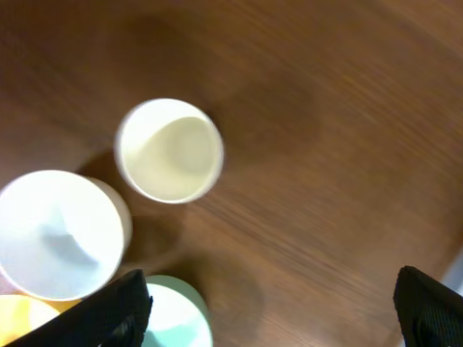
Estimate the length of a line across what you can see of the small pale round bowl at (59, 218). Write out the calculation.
Real size ≈ 12.0 cm
Edges: (39, 298), (73, 173)
Size in the image = √((73 − 39)² + (298 − 173)²) = 130 px
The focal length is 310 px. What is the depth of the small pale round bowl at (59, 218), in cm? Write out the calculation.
Distance = focal length × real size ÷ size in the image = 310 × 12.0 ÷ 130 = 28.6 cm
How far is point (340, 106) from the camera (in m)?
0.32
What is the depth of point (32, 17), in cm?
30.6
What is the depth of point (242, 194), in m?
0.32
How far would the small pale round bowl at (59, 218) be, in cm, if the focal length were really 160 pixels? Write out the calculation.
Distance = focal length × real size ÷ size in the image = 160 × 12.0 ÷ 130 = 14.8 cm
